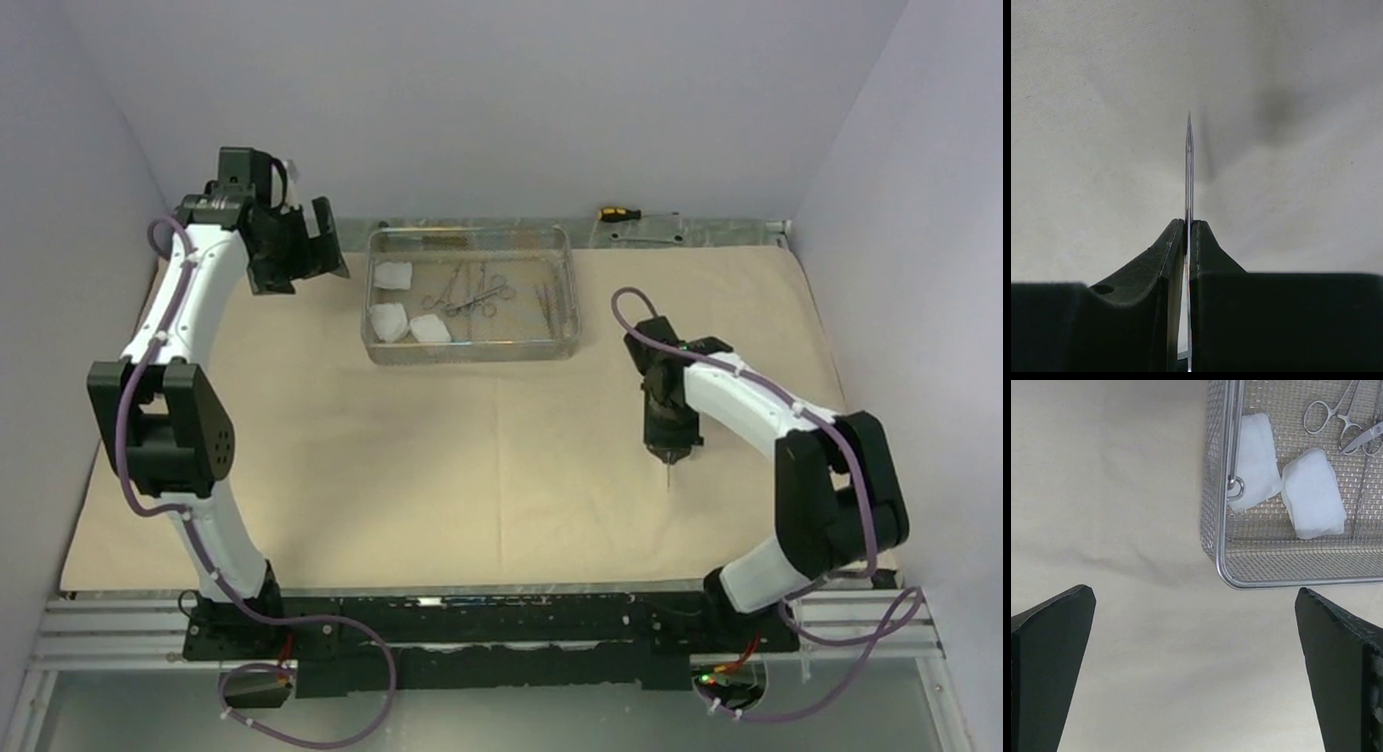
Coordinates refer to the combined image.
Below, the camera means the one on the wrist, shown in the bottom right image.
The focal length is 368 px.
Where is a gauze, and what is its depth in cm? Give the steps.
Position in the image: (1312, 494)
Opposite edges: (1300, 456), (1321, 534)
Span in the image = sqrt((1321 - 1300)**2 + (534 - 456)**2) = 81 px
Real span ~ 7.5 cm
Distance from the camera = focal length * real span / span in the image = 368 * 7.5 / 81 = 34.1 cm
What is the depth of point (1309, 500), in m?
0.325
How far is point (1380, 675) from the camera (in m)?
0.077
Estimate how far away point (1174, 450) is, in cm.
29.5
